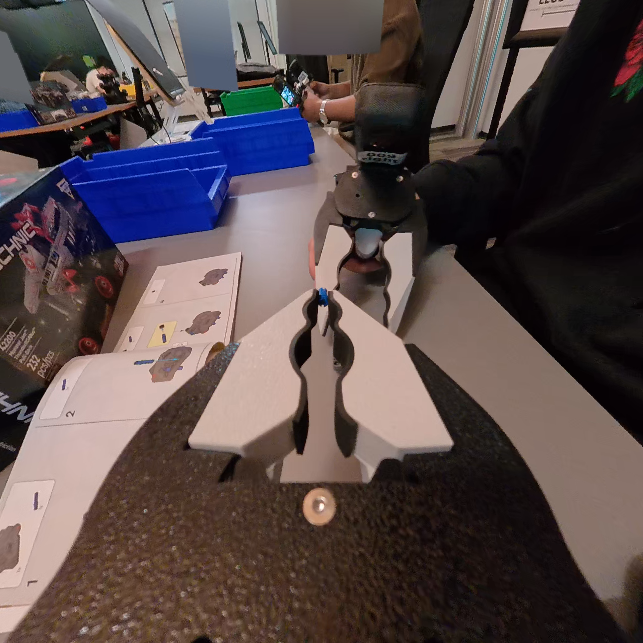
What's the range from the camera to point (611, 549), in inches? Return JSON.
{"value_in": 5.8}
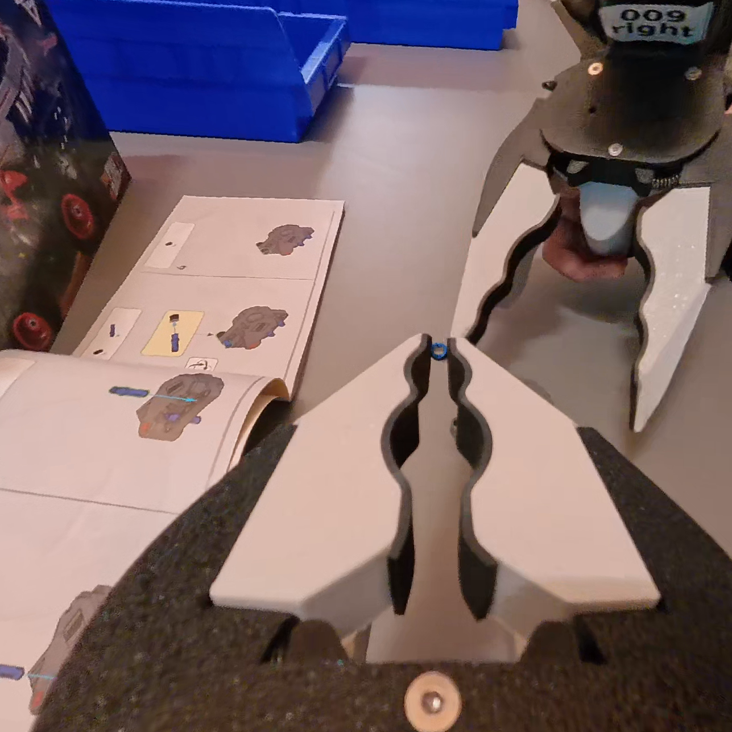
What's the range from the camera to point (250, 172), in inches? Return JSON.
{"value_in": 16.5}
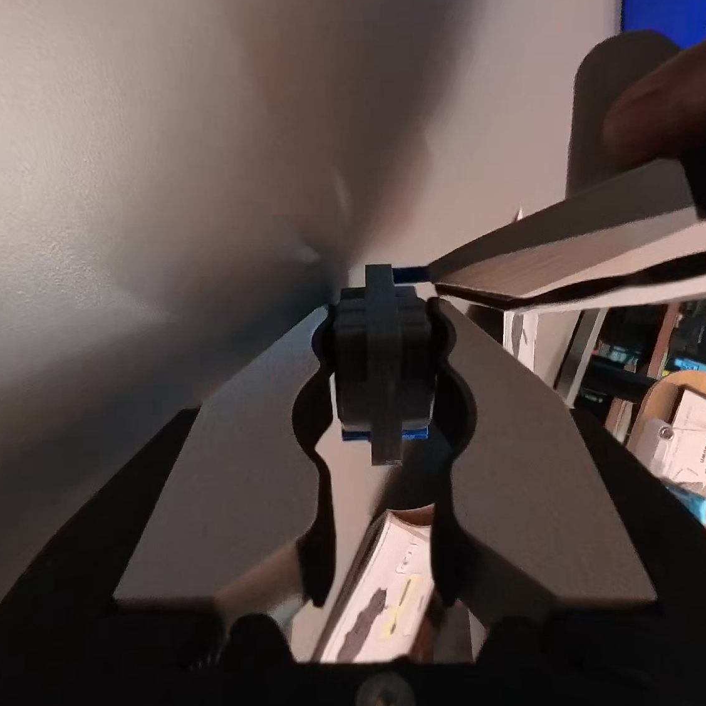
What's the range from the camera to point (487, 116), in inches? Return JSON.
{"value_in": 8.2}
